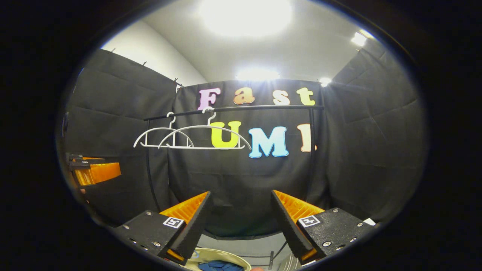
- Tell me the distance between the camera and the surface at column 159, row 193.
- From the viewpoint of this photo, the surface at column 159, row 193 is 33.1 inches away.
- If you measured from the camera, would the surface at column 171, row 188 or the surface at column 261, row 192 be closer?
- Of the surface at column 171, row 188 and the surface at column 261, row 192, the camera is closer to the surface at column 261, row 192.
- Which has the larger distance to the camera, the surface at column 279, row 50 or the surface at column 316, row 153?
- Checking the surface at column 279, row 50 against the surface at column 316, row 153, the farther from the camera turns out to be the surface at column 279, row 50.
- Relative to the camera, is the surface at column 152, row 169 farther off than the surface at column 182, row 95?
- No
